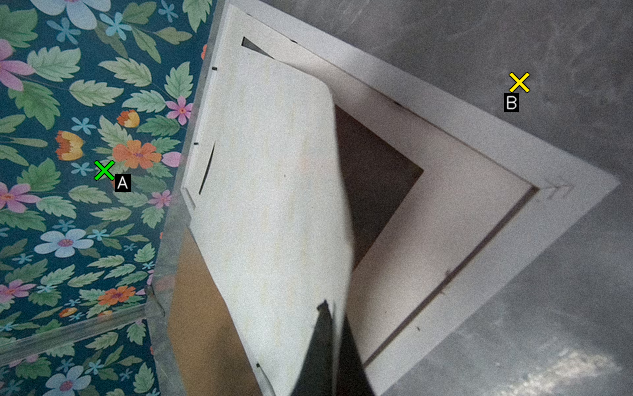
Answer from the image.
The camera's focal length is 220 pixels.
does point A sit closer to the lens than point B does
No
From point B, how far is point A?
0.70 m
